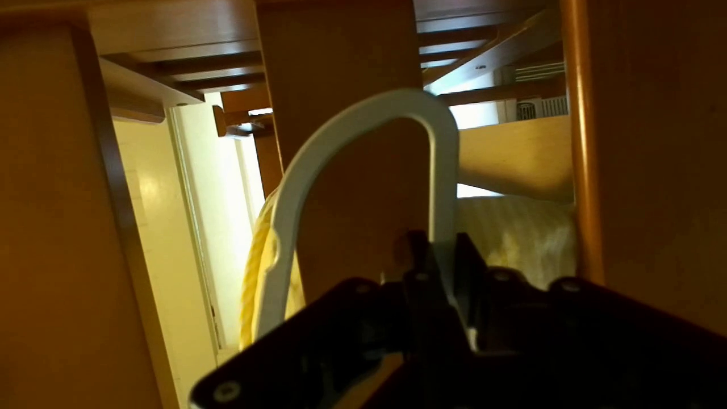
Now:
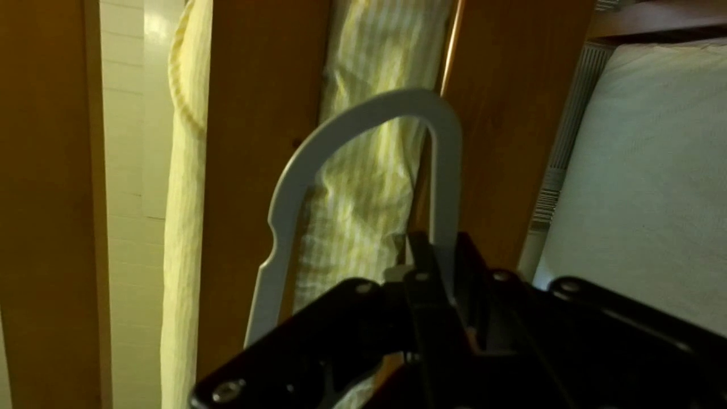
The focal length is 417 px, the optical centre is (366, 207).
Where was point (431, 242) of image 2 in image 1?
on the gripper
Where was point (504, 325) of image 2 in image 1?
on the gripper
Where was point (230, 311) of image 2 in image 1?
out of view
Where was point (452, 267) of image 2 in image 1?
on the gripper
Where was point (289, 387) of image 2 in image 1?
on the gripper
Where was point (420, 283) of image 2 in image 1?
on the gripper
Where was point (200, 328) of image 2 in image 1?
out of view
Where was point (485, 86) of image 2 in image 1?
hidden
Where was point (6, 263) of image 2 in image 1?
out of view
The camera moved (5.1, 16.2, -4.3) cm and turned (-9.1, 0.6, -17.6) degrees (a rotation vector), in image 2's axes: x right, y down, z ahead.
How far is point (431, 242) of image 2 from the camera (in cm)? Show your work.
In image 1: it moves with the camera, so can't triangulate
Estimated depth: about 15.4 cm
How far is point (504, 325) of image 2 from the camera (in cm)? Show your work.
In image 1: it moves with the camera, so can't triangulate
Estimated depth: about 10.8 cm
